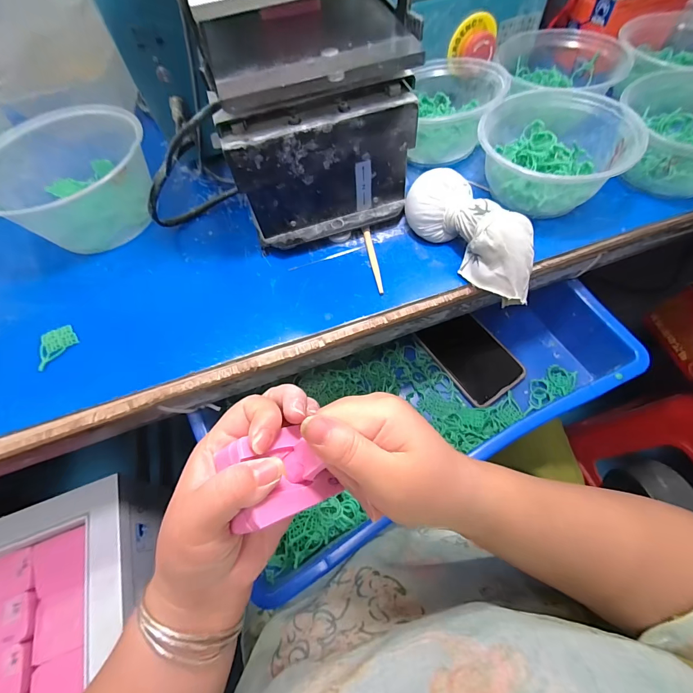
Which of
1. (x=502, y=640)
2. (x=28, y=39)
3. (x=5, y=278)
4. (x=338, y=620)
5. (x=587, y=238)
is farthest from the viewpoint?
(x=28, y=39)

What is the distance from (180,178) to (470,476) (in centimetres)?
45.6

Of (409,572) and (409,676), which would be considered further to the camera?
(409,572)

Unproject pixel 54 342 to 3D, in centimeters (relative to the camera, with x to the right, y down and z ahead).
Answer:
(-26.5, -0.4, 31.2)

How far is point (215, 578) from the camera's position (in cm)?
18.1

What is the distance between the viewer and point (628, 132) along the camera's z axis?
30.0 centimetres

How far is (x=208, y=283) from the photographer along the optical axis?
33.9cm

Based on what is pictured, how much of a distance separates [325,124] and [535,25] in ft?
1.100

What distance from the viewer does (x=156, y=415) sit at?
1.044ft

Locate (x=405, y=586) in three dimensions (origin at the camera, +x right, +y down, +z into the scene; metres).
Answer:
(0.045, 0.184, 0.259)

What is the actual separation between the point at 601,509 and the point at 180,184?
51.3 cm

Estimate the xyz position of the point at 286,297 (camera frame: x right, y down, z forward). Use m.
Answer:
(-0.057, -0.046, 0.321)

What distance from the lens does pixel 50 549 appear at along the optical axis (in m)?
0.402

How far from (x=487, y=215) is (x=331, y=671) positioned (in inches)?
13.17

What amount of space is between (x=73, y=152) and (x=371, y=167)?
14.85 inches

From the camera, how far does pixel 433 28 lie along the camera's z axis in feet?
1.206

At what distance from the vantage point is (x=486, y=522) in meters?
0.186

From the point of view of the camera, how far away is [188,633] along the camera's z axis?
0.182 m

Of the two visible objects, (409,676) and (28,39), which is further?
(28,39)

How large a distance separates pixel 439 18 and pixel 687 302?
0.516m

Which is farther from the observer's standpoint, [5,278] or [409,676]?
[5,278]

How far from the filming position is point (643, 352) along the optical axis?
32.1 centimetres

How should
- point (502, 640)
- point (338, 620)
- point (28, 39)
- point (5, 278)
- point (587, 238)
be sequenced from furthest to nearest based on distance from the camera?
point (28, 39)
point (5, 278)
point (587, 238)
point (338, 620)
point (502, 640)
